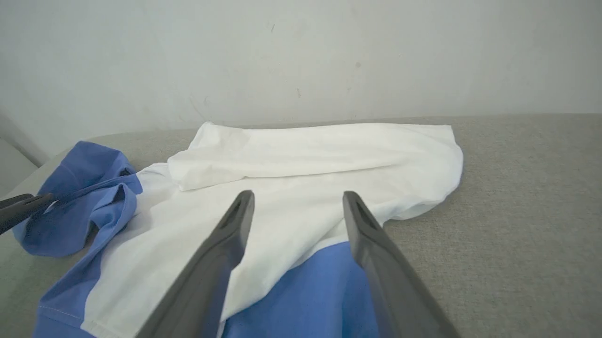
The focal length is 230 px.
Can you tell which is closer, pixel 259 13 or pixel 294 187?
pixel 294 187

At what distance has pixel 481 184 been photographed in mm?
231

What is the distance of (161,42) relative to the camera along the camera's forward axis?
467mm

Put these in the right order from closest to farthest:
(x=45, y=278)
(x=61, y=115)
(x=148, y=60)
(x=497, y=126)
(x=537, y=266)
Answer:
(x=537, y=266), (x=45, y=278), (x=497, y=126), (x=148, y=60), (x=61, y=115)

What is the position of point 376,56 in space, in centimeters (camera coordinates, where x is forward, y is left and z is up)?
(42.6, -14.2, 20.7)

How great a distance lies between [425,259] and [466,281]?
2.9cm

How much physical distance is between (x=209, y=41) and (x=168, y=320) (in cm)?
51.3

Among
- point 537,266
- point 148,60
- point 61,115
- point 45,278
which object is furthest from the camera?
point 61,115

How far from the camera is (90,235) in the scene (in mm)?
247

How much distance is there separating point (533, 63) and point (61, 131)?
4.008 feet

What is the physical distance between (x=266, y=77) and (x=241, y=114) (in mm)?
120

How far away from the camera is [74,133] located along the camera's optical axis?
27.88 inches

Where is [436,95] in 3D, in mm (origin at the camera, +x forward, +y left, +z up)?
(458, -273, 146)

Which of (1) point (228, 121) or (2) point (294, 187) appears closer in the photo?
(2) point (294, 187)

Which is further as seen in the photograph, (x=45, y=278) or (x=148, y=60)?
(x=148, y=60)

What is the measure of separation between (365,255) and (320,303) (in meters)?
0.101

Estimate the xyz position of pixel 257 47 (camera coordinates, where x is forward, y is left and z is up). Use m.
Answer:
(0.447, 0.082, 0.235)

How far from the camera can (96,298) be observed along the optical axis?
0.188m

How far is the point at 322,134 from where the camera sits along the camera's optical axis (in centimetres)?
31.1

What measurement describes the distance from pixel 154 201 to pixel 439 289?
28.4cm

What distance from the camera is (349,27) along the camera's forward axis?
400 millimetres

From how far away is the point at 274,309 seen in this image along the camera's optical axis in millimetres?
166

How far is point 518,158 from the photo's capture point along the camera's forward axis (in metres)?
0.256
